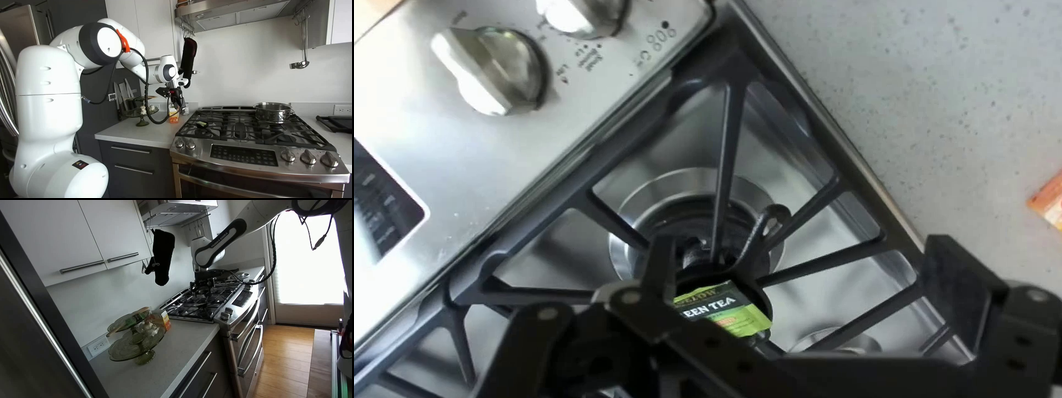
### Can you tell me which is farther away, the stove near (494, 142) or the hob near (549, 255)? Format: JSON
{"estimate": "hob"}

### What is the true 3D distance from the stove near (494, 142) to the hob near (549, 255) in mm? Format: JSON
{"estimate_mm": 130}

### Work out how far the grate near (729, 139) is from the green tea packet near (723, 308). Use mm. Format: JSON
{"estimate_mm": 116}

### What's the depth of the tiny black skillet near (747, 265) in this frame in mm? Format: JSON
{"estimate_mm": 308}

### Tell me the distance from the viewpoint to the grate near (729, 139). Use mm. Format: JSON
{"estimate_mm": 285}

